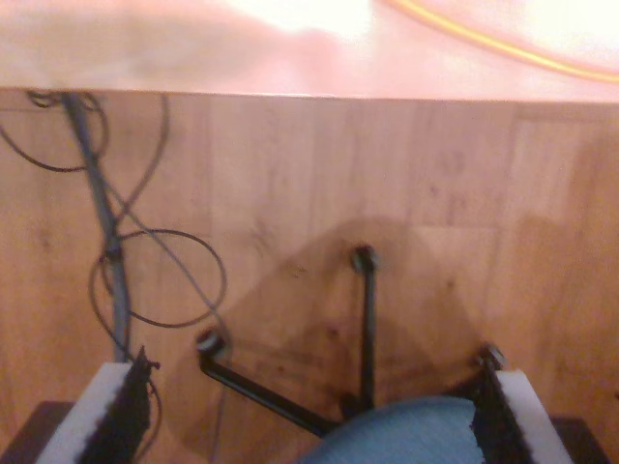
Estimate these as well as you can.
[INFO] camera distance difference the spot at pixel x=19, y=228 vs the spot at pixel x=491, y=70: 28.1in
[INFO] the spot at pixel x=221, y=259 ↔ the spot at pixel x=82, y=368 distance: 13.8in
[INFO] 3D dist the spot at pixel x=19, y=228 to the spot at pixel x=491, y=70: 37.1in
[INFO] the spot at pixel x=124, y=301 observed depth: 42.7in
